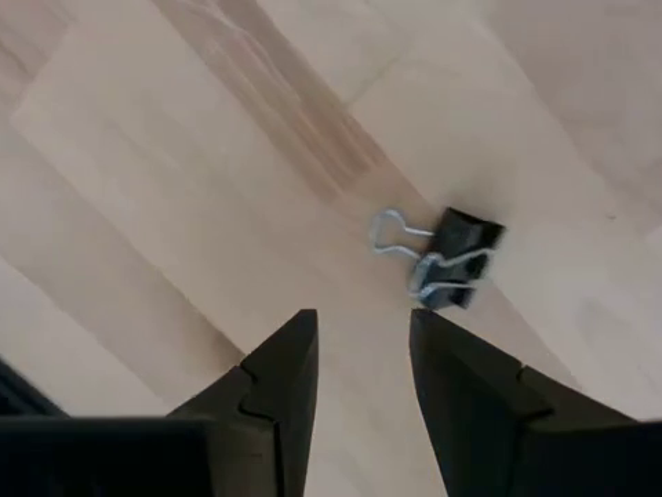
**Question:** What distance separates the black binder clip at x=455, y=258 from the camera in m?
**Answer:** From the lens, the black binder clip at x=455, y=258 is about 0.152 meters away.

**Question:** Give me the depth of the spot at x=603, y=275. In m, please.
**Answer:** The distance between the lens and the spot at x=603, y=275 is 0.157 meters.

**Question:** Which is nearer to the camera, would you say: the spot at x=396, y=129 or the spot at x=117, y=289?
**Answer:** Depth-wise, of the spot at x=396, y=129 and the spot at x=117, y=289, the nearer is the spot at x=396, y=129.

